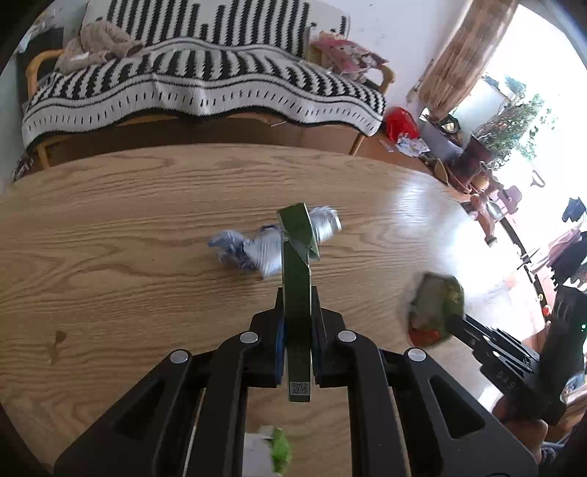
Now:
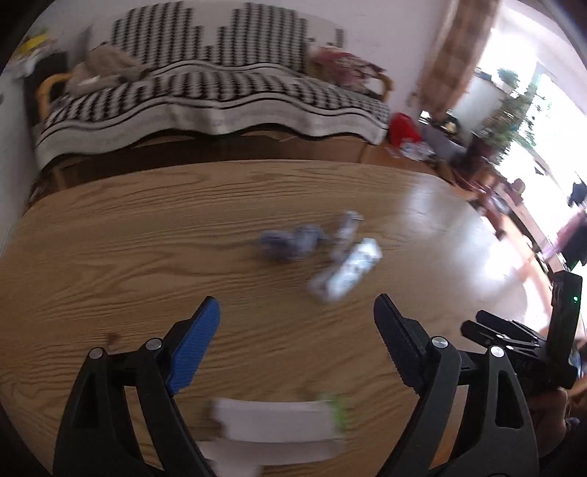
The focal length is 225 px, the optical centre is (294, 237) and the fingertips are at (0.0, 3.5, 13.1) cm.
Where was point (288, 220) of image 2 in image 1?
[254, 214]
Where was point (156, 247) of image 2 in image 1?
[106, 240]
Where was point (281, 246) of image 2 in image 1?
[236, 248]
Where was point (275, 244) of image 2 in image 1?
[230, 246]
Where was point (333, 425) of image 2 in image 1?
[272, 466]
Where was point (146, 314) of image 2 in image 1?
[91, 315]
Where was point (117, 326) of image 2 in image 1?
[65, 325]
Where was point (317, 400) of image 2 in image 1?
[258, 433]
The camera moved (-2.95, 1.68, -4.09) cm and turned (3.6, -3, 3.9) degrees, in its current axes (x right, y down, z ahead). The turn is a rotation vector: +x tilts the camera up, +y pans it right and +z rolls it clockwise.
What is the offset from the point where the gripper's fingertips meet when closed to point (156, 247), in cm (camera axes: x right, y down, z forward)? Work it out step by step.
In image 1: (106, 240)
Lens distortion: too large to triangulate
Estimated depth ~ 23.9 cm
Right of the camera ~ -17.0 cm
Down from the camera ~ 1.2 cm
From the fingertips = (right, down, depth) - fingertips = (-17.0, 1.2, 23.9) - (0.0, 3.5, 13.1) = (-17.0, -2.3, 10.8) cm
Between the fingers? no
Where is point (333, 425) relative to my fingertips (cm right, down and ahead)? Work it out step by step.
In image 1: (272, 466)
Lens distortion: too large to triangulate
Estimated depth ~ 13.2 cm
Right of the camera ~ 3.1 cm
Down from the camera ~ 15.1 cm
From the fingertips = (right, down, depth) - fingertips = (3.1, 15.1, 13.2) - (0.0, 3.5, 13.1) = (3.1, 11.6, 0.1) cm
Between the fingers? no
